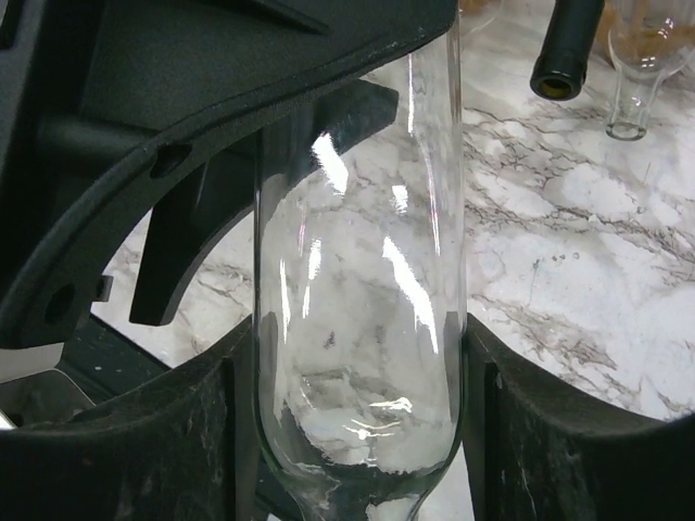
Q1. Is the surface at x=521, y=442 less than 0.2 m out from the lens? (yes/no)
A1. yes

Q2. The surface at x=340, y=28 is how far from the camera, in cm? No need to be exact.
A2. approx. 10 cm

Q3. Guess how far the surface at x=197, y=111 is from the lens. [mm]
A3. approx. 94 mm

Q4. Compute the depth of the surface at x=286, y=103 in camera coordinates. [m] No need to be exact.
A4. approx. 0.10 m

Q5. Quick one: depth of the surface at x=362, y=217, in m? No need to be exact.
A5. approx. 0.12 m

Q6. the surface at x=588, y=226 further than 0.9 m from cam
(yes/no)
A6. no

